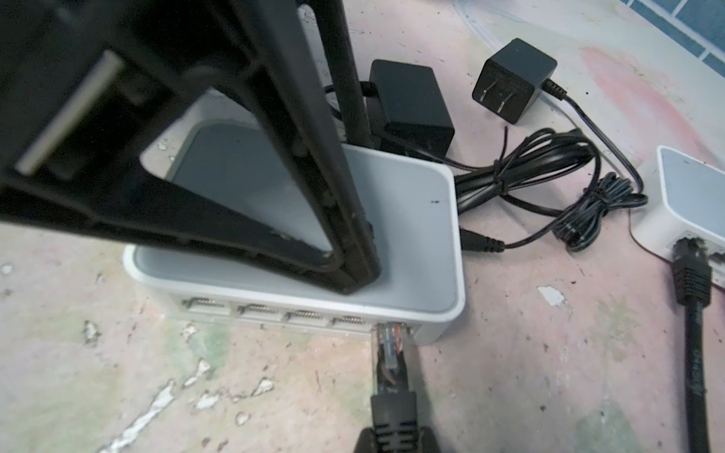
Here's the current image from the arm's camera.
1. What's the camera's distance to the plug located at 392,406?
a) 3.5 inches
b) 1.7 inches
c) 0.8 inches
a
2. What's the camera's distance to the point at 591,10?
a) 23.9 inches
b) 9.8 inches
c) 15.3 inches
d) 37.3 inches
c
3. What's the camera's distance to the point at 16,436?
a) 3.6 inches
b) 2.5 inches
a
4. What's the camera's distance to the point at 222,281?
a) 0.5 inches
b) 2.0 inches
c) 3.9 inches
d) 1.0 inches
c
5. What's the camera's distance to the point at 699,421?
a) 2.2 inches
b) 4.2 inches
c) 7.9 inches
b
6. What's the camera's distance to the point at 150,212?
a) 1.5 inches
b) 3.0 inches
b
